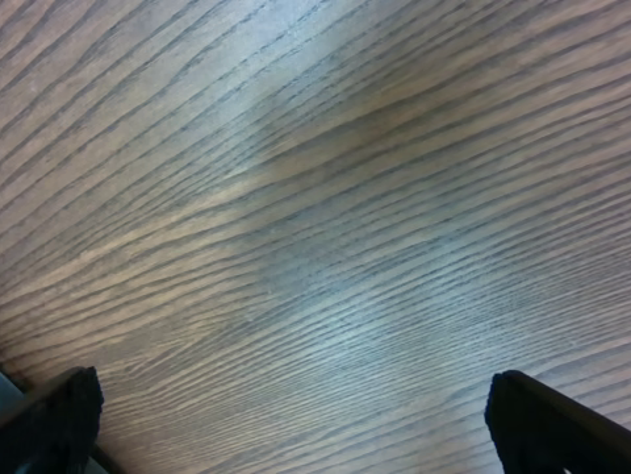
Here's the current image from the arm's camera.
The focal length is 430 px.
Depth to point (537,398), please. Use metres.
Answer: 0.079 metres.
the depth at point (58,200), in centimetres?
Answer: 21.0 centimetres.
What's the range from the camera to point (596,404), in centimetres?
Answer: 24.3 centimetres.
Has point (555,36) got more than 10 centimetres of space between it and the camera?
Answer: Yes.
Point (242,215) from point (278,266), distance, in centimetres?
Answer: 3.2 centimetres.
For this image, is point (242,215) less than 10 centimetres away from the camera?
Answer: No.
